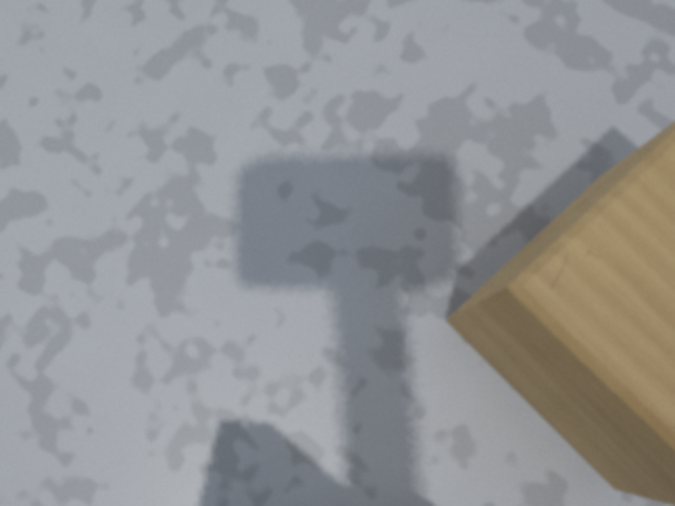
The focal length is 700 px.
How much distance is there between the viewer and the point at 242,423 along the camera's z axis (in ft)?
0.497

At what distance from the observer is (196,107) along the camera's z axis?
0.166m

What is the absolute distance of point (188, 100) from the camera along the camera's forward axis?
16.6 cm

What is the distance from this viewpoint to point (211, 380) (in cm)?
15.3

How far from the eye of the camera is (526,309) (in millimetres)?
115

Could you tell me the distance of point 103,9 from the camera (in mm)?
170

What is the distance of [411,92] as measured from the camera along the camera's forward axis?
170 millimetres

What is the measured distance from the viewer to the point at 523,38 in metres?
0.174

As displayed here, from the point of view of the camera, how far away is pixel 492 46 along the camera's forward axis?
174 mm
